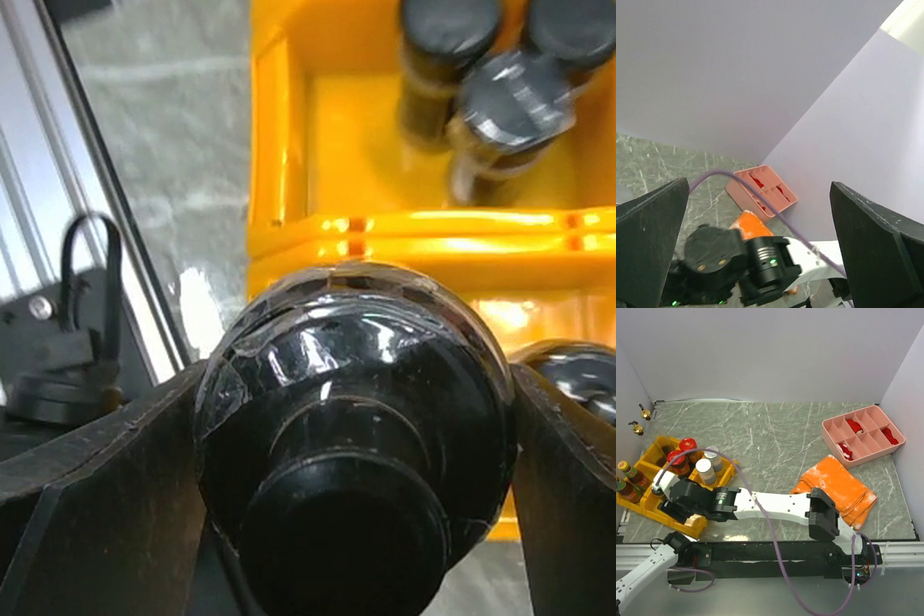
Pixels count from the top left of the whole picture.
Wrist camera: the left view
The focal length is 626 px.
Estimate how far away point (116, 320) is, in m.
0.318
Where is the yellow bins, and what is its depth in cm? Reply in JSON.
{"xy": [388, 226], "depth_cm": 25.3}
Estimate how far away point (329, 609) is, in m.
0.087
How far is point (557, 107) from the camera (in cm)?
22.8
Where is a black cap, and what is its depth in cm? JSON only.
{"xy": [340, 398], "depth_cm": 10.2}
